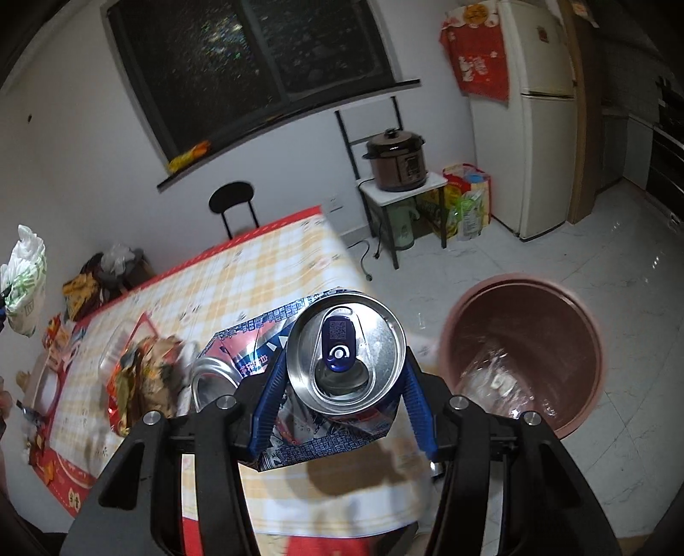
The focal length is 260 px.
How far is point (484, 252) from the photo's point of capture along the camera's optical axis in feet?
4.333

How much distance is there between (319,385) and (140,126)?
5.185ft

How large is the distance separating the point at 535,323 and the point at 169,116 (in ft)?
5.693

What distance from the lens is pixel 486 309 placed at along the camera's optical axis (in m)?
0.366

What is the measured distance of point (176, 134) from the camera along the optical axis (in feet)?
3.543

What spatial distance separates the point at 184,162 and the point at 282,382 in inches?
57.46

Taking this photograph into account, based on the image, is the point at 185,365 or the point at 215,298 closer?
the point at 185,365

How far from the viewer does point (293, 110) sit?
3.804 ft

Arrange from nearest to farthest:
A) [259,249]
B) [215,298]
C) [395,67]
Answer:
[215,298]
[259,249]
[395,67]

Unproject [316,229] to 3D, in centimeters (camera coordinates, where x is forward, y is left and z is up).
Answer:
(53.3, 4.9, 11.5)

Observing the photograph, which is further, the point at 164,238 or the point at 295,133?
the point at 164,238

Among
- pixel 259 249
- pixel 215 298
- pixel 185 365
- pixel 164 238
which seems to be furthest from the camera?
pixel 164 238

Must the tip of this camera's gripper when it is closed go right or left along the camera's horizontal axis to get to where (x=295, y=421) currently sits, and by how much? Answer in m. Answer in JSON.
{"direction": "left", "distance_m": 0.023}

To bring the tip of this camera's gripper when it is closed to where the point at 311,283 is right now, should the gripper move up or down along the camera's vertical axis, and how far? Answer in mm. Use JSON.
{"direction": "up", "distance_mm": 39}

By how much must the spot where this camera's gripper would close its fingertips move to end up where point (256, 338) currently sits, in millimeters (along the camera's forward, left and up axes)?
(5, 46, 8)

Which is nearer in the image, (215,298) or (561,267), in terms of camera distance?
(215,298)

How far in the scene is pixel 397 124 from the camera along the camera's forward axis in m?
1.285

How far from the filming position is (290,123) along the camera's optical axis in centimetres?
116.4

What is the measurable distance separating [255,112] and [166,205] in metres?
0.720

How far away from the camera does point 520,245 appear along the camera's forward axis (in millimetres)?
1264

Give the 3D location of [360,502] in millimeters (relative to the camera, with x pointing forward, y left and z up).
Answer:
(171, -18, -191)

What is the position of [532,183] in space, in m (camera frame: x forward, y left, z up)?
(1.008, -0.986, 0.517)

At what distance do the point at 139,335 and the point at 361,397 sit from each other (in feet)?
1.196

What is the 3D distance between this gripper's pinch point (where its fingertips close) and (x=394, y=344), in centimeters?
3.4

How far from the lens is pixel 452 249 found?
1.418 meters

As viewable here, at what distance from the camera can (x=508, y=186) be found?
1.200m
